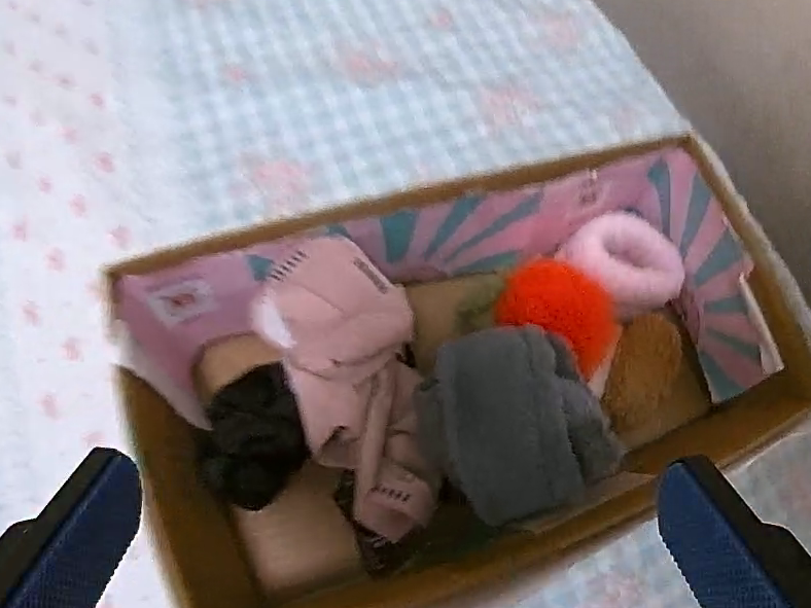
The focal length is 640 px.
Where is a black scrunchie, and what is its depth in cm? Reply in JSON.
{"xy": [255, 445], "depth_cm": 27.2}
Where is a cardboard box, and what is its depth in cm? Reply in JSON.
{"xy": [221, 599], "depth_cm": 23.5}
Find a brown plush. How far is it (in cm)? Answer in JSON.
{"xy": [656, 394], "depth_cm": 32.1}
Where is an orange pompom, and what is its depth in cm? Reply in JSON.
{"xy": [547, 292], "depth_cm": 29.3}
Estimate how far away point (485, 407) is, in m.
0.259
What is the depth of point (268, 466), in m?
0.274
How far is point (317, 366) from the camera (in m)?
0.257
